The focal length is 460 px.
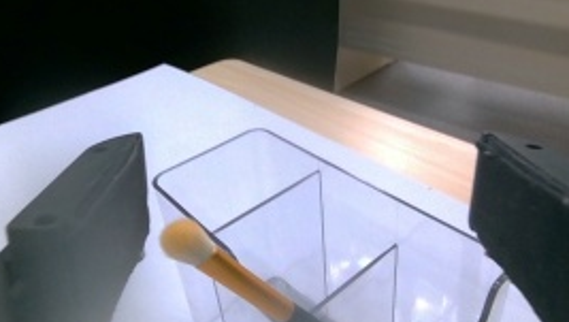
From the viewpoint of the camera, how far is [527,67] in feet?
4.336

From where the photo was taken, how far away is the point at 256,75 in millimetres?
586

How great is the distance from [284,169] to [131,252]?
126 mm

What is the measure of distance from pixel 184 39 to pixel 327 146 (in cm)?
69.2

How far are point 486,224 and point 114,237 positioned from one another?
0.072 m

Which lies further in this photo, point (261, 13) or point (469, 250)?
point (261, 13)

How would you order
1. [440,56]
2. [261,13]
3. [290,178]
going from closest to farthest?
[290,178], [261,13], [440,56]

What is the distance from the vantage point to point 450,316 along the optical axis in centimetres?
17.3

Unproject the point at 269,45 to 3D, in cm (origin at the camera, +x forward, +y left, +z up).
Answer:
(118.3, 3.9, 29.9)

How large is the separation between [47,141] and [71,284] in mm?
428

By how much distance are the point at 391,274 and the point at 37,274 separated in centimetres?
14.3

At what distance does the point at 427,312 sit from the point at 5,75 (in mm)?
786

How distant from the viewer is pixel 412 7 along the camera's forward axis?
1.495 meters

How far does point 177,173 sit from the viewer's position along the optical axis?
0.199 m

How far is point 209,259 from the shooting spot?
12.6 centimetres

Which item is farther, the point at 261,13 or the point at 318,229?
the point at 261,13

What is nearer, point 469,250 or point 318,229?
point 469,250

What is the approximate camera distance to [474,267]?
15.2cm

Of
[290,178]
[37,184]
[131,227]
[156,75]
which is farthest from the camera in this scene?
[156,75]

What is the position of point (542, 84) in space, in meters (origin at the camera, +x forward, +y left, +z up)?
(1.314, -0.728, 0.218)

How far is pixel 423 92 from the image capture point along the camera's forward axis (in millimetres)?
1915

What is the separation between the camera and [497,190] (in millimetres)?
91

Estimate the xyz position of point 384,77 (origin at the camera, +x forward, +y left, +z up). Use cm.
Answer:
(207.9, -44.8, 37.6)
